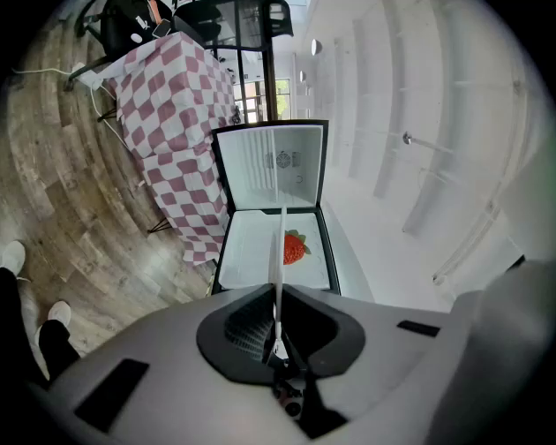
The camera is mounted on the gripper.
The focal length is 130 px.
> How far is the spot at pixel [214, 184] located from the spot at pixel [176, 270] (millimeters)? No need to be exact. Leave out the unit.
1165
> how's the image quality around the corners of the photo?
the corners go dark and the view is warped, like a fisheye lens.
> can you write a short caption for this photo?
a gripper's view of an open white case with a red and green item inside, in a bright room.
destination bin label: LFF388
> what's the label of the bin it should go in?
LFF388
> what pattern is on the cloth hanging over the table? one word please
checkered
